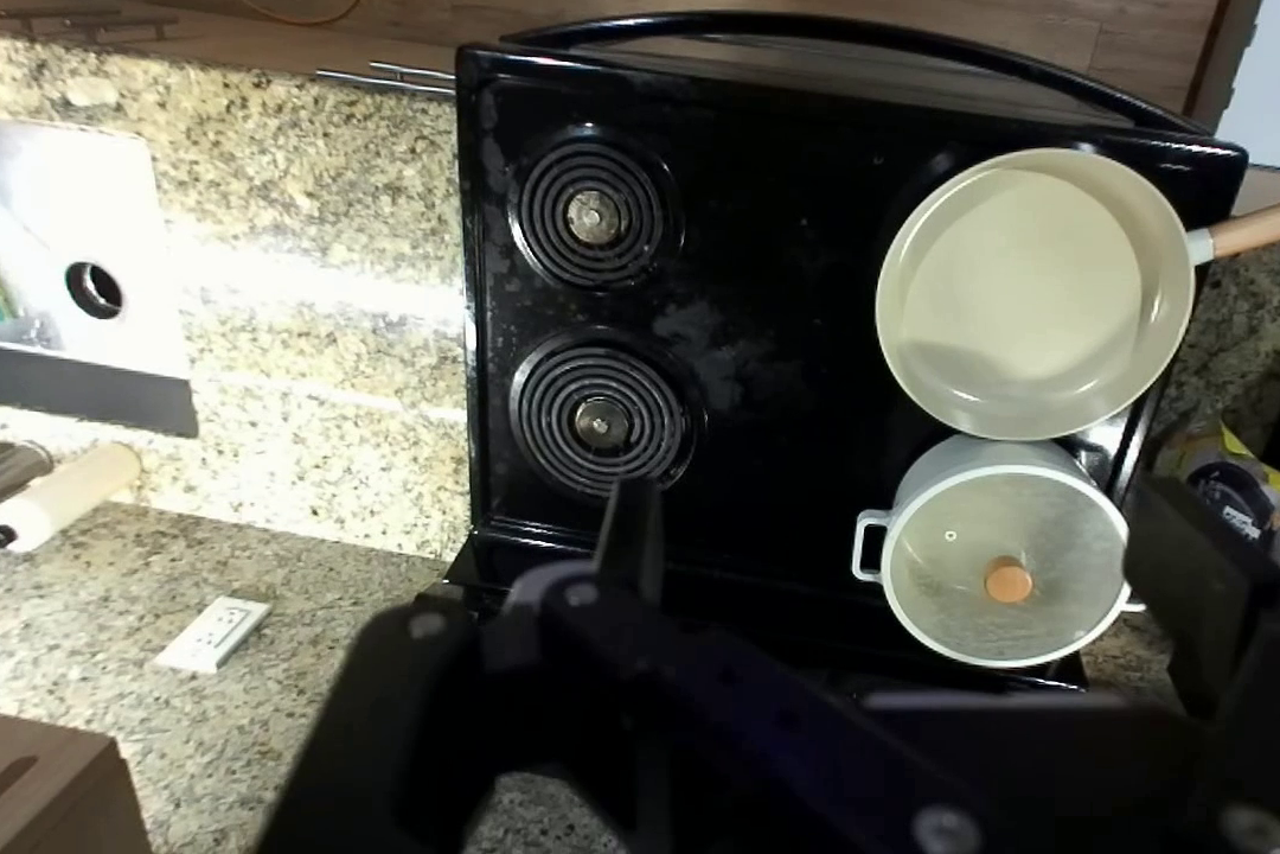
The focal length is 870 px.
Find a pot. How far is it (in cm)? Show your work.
Location: (998, 573)
Edge pixels: (913, 463), (1084, 645)
Apparent span = sqrt((1084 - 913)**2 + (645 - 463)**2) = 250 px
Real span ~ 25.3 cm
Distance = focal length * real span / apparent span = 870 * 25.3 / 250 = 88.0 cm
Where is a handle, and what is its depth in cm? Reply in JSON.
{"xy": [871, 520], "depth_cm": 89.9}
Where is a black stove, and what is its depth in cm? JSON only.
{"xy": [703, 164], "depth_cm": 85.3}
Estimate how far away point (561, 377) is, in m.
0.971
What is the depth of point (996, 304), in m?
0.859
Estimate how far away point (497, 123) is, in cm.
85.9
